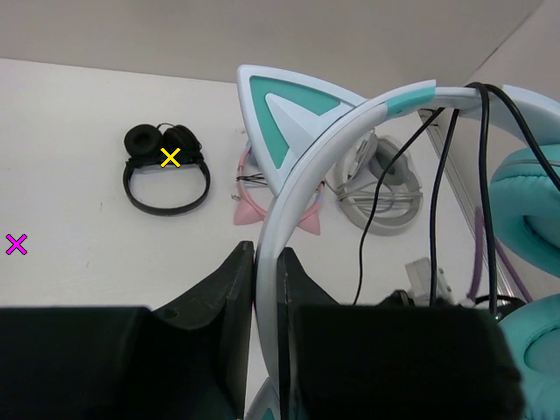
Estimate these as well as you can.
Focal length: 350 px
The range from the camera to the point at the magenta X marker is 50.8 centimetres.
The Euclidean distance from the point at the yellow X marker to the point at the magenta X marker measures 27.5 centimetres.
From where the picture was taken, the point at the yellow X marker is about 63.6 centimetres away.
